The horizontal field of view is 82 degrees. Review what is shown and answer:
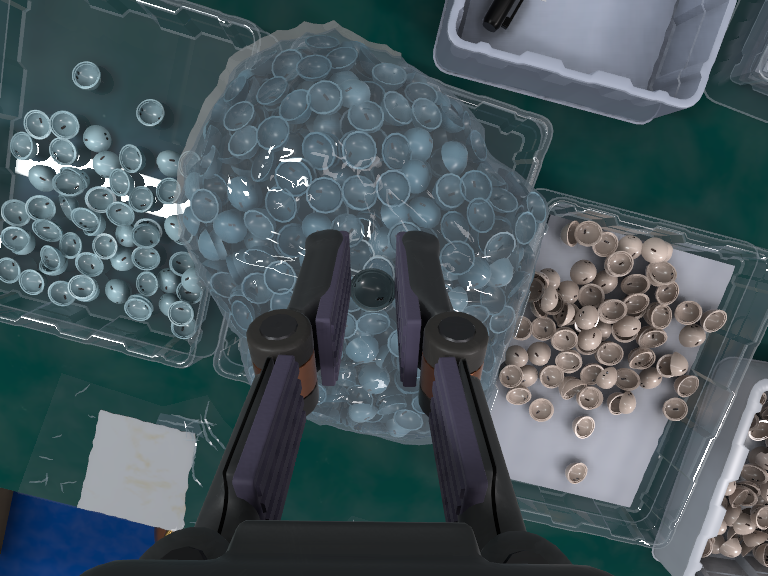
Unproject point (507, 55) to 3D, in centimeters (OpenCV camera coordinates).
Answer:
(6.1, -11.4, 21.8)

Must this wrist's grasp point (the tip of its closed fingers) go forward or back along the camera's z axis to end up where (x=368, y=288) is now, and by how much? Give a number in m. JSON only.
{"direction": "forward", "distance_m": 0.020}

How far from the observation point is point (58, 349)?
0.290 meters

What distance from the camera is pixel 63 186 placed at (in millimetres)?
259

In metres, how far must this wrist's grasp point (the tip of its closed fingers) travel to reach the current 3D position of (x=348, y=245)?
0.015

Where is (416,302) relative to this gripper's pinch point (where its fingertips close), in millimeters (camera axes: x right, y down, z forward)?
(12, 3, -24)

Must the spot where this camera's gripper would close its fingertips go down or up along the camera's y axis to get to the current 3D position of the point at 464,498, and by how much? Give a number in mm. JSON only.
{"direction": "down", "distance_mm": 36}

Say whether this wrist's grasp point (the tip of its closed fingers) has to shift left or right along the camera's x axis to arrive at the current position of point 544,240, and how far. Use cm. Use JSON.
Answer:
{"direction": "right", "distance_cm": 10.2}

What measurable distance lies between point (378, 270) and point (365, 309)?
1.5cm

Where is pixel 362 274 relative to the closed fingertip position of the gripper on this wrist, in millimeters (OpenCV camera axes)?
(-4, -5, 16)

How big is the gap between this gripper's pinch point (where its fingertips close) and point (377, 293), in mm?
20

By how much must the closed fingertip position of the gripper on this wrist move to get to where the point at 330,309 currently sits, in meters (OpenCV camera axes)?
(-0.009, 0.005, -0.027)

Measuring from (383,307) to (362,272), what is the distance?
0.047ft

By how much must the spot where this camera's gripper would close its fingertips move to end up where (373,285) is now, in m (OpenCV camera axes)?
(0.000, -0.001, 0.020)

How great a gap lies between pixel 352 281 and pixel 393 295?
0.048ft

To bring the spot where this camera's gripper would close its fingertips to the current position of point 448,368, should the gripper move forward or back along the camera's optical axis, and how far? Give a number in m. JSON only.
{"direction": "back", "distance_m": 0.042}

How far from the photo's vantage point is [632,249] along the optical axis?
268 mm

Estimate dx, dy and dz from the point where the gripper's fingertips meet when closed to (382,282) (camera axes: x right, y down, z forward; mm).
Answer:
(3, -2, 19)

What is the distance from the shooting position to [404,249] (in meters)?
0.132

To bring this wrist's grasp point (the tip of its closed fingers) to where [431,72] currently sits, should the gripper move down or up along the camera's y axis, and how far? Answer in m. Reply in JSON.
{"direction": "up", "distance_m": 0.125}
